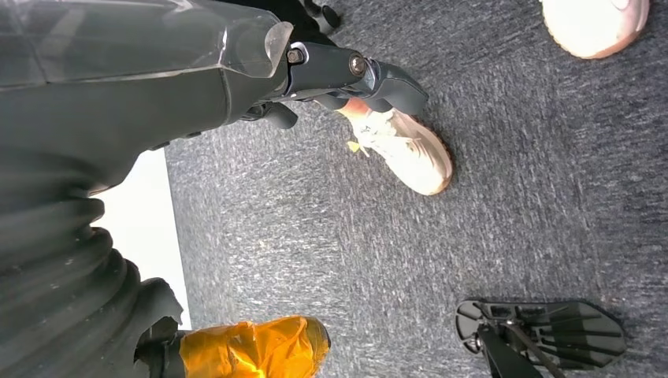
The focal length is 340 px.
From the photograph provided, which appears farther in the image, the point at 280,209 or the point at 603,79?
the point at 280,209

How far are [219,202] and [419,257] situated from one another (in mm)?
652

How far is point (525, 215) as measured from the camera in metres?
0.516

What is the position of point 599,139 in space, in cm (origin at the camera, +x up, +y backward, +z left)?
(6.3, -45.4, -35.8)

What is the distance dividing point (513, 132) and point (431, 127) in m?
0.133

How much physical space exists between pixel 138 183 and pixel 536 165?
119.3cm

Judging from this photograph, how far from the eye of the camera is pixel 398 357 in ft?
2.200

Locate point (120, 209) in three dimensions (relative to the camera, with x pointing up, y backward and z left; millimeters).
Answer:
(-75, -1128, 715)

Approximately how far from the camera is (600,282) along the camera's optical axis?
0.463 m

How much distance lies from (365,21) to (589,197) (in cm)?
49.1

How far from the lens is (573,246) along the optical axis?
0.479 metres

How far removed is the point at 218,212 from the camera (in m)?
1.038

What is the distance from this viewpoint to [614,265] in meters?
0.453

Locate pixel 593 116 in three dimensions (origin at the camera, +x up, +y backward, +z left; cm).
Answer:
(9.5, -45.6, -35.1)

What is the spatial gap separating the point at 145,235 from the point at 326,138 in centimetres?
81.3

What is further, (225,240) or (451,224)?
(225,240)

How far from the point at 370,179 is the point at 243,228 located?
1.495ft

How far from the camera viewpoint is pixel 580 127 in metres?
0.466

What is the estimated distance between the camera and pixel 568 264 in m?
0.485

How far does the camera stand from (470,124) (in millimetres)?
557

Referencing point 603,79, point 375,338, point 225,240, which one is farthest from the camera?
point 225,240

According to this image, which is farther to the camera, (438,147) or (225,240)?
(225,240)

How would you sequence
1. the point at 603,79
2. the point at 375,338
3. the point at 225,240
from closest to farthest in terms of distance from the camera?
1. the point at 603,79
2. the point at 375,338
3. the point at 225,240
